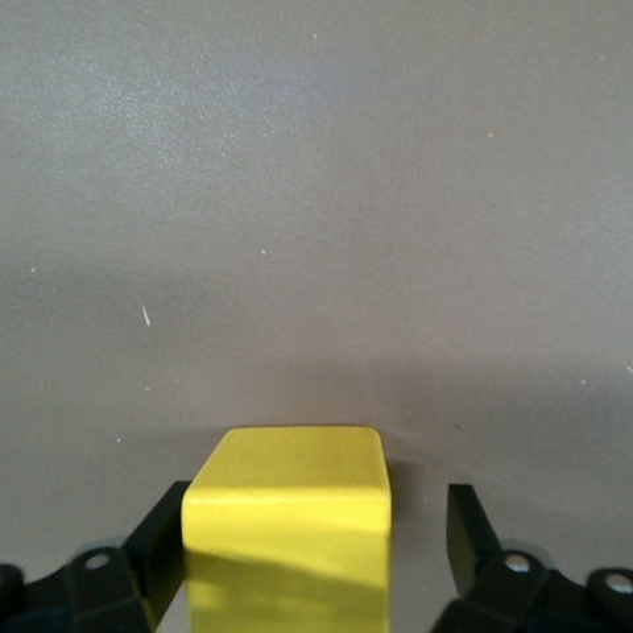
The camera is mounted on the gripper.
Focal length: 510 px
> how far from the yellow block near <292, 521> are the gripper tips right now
4.7cm
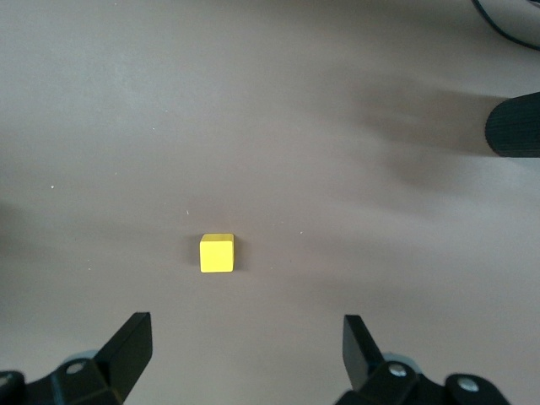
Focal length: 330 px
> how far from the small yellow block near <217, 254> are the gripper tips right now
34.6cm
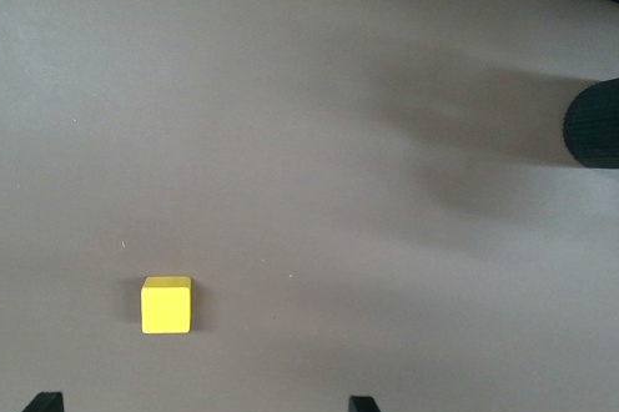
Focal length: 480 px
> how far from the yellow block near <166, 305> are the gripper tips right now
34.5cm
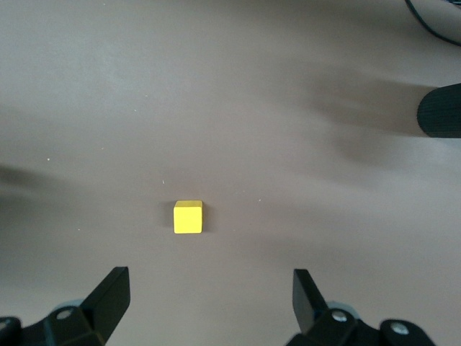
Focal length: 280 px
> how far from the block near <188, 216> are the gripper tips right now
34.6cm
